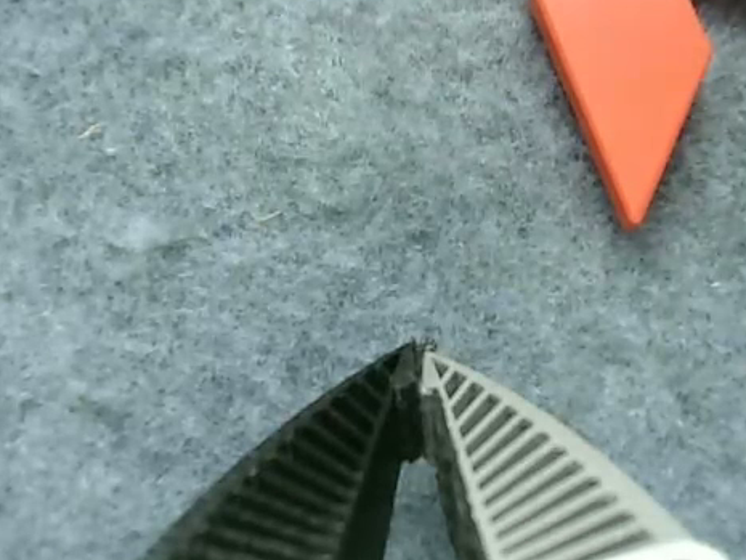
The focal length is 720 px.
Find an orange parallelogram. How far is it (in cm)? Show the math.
Position in the image: (621, 34)
Endpoints: (554, 62), (703, 26)
Apparent span = sqrt((703 - 554)^2 + (62 - 26)^2) = 153 px
Physical span ≈ 2.7 cm
Distance = focal length * physical span / apparent span = 720 * 2.7 / 153 = 12.7 cm
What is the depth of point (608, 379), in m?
0.13
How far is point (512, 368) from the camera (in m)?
0.13
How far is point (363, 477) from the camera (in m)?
0.10
